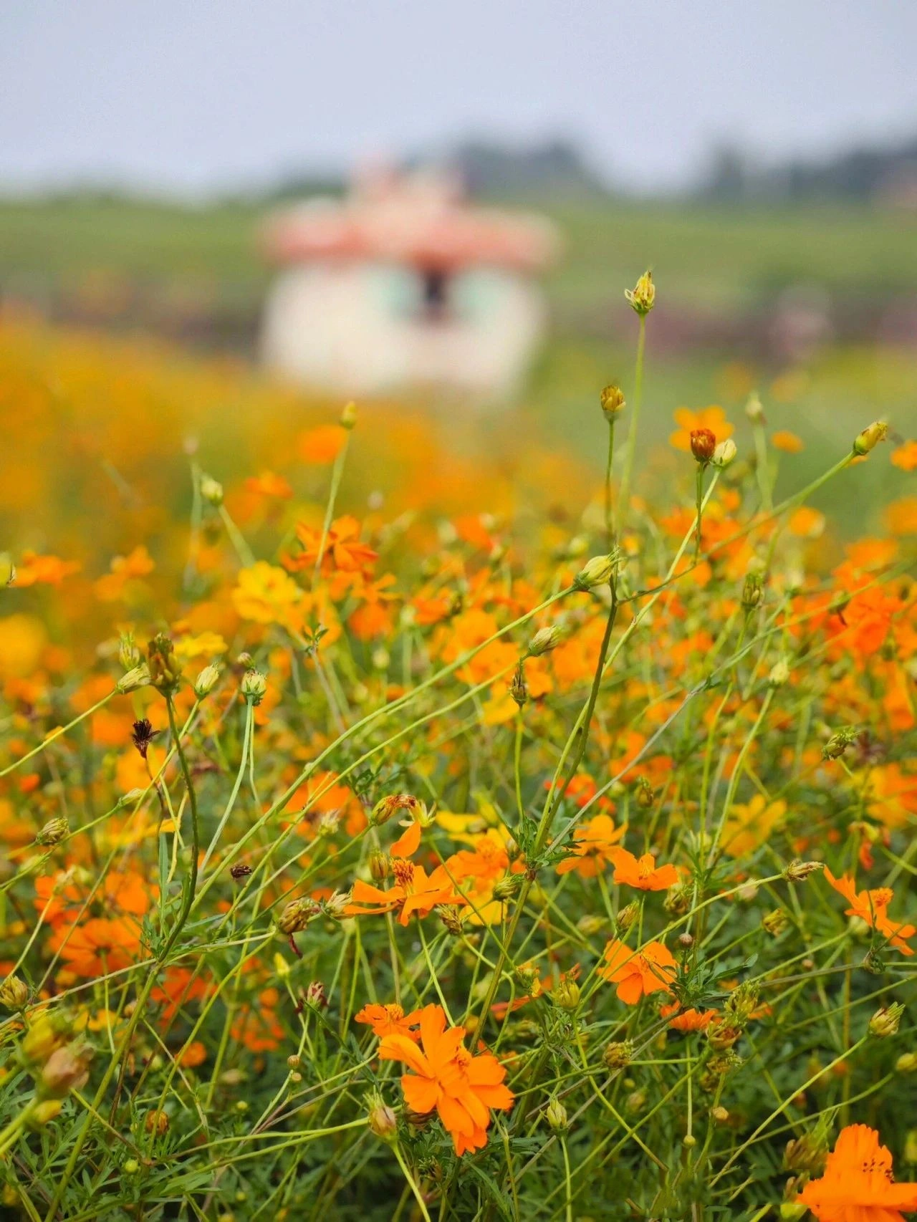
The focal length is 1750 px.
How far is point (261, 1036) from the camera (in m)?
0.88
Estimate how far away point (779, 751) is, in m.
1.01
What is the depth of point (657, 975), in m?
0.75
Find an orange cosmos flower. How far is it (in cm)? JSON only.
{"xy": [449, 1079], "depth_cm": 69.8}
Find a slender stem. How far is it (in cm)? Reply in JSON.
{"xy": [633, 427], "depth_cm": 76.9}
